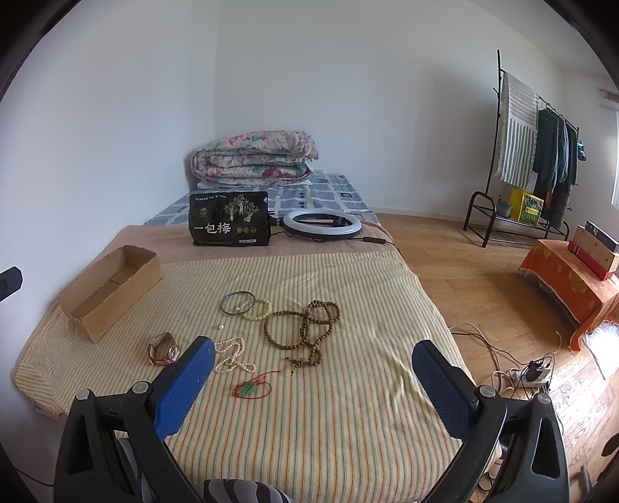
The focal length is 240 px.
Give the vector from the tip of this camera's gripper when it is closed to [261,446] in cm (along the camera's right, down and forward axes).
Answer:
(-6.1, 17.7, 9.4)

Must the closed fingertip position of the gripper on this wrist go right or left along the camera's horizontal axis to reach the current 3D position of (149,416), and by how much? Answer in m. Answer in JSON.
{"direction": "left", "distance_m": 0.052}

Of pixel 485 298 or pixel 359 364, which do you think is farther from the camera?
pixel 485 298

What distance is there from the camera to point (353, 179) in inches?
69.86

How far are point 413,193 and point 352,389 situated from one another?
6.298ft

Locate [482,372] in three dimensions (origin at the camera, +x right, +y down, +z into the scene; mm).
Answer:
(611, 368, 628)

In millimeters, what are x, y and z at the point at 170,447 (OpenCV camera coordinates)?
(-178, 225, 197)

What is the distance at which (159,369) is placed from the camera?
0.979ft

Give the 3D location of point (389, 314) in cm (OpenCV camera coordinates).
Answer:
(15.0, 8.8, 43.3)

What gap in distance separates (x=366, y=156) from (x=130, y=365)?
6.156 feet

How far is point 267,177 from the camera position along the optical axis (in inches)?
51.24

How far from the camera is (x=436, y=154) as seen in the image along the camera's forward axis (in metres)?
1.64

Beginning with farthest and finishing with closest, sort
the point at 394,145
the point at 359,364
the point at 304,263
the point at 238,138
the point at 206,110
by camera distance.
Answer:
the point at 394,145 > the point at 206,110 > the point at 238,138 > the point at 304,263 > the point at 359,364

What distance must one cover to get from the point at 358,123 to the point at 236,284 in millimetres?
1621

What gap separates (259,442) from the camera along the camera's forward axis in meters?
0.23

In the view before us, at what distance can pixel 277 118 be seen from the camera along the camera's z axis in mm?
1497

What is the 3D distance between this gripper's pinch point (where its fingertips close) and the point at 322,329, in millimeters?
278

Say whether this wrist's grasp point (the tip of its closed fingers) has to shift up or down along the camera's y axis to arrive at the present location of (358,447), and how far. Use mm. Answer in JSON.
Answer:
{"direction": "down", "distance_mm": 181}

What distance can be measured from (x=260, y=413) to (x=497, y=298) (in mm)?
1280

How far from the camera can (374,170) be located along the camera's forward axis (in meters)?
1.73

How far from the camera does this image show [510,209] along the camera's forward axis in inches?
56.43

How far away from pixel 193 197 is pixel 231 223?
142 millimetres

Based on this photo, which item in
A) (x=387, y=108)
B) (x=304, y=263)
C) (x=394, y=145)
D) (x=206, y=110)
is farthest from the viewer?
(x=394, y=145)

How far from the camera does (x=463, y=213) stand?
190.7 centimetres

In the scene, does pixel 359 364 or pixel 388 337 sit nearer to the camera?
pixel 359 364

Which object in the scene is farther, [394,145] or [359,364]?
[394,145]

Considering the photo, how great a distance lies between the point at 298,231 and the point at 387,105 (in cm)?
150.9
